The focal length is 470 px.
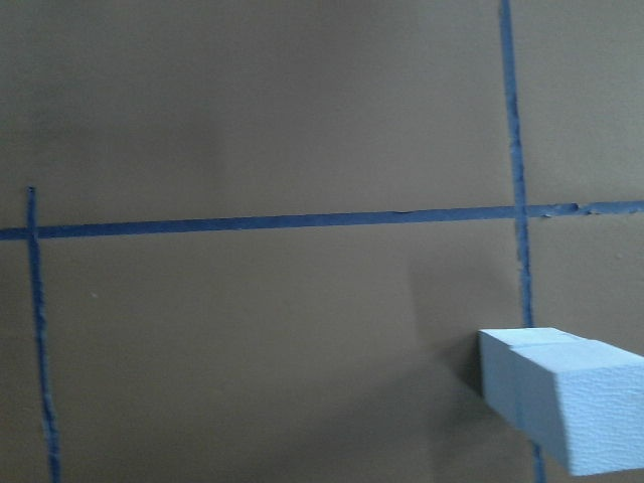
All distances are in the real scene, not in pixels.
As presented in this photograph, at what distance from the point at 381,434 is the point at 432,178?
214mm

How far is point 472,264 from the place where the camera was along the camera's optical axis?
1.265 ft

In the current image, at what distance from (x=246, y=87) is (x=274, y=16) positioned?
6.1 centimetres

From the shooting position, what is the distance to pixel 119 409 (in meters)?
0.380

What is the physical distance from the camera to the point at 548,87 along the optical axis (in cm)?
38.5

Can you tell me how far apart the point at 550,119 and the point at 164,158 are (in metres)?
0.318

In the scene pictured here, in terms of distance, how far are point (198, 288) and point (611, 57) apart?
390mm

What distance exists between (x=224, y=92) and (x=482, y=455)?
14.39 inches

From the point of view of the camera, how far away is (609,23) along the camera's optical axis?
385 millimetres

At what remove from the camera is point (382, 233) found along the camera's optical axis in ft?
1.259

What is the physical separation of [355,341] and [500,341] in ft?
0.365

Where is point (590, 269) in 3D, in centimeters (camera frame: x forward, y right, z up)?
(38.8, 22.2, -2.1)

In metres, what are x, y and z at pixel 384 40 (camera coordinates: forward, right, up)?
(0.381, 0.051, 0.166)

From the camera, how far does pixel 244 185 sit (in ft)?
1.248

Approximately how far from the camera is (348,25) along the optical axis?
38.0cm

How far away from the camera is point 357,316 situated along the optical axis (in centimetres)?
38.4

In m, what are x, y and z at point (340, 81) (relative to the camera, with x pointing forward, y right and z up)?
(0.381, 0.015, 0.133)

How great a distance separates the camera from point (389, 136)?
38.3 cm
